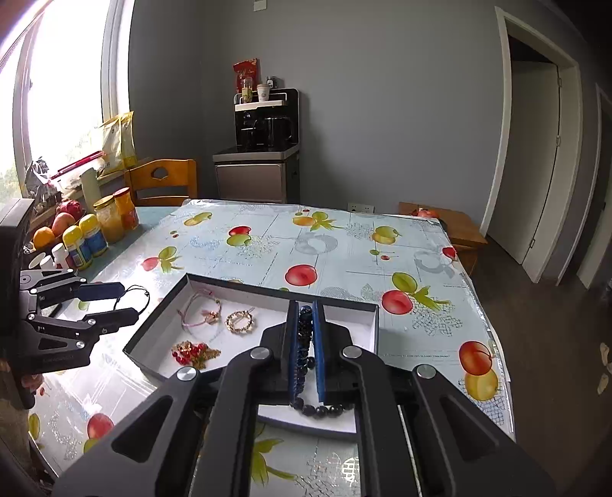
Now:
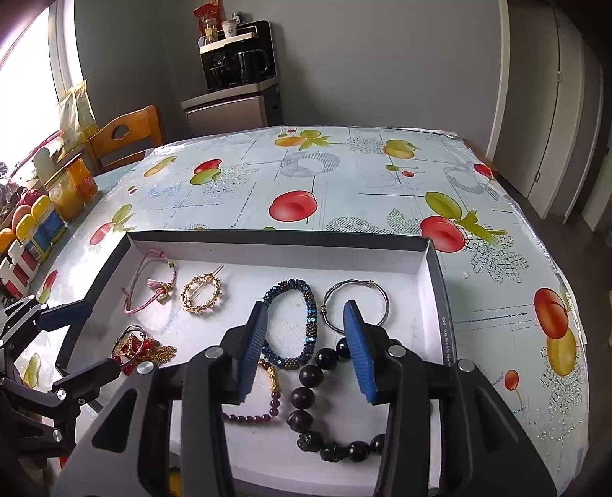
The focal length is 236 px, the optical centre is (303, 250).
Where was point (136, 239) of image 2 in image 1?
[192, 280]
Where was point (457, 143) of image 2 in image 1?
[435, 228]
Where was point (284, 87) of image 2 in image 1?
[304, 154]
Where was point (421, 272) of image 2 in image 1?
[372, 324]
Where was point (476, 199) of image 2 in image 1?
[433, 277]
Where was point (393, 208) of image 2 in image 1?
[366, 283]
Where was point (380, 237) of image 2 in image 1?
[352, 302]
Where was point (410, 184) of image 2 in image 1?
[384, 266]
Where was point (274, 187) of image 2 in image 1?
[289, 259]
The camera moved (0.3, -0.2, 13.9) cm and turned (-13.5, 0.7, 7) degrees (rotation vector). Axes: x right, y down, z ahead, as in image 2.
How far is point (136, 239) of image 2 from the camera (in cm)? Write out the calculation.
Same point in image 1: (192, 280)
Lens distortion: too large to triangulate
Estimated depth ~ 20.9 cm
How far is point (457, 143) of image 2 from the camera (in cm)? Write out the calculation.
Same point in image 1: (435, 228)
Lens distortion: too large to triangulate
Estimated depth ~ 37.0 cm
